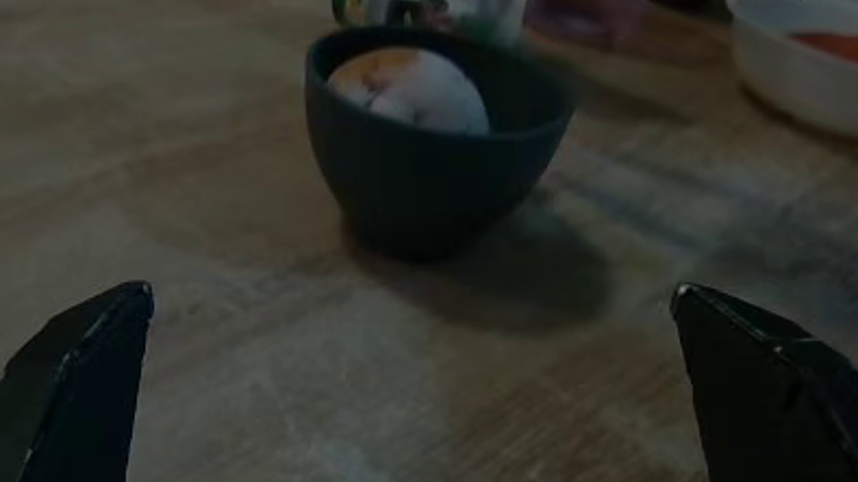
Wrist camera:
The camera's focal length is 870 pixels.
What gripper opening do I need for the bowl @ column 433, row 133? (Unit: m) 0.084 metres
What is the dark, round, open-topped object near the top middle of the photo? It is a bowl.
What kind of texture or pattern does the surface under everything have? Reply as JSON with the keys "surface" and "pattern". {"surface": "tabletop", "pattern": "wood grain"}
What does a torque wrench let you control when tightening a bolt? How much turning force is applied
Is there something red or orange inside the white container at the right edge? Yes, something reddish-orange can be seen inside it.
Give me the depth of the bowl @ column 433, row 133. (Unit: m) 0.274 metres
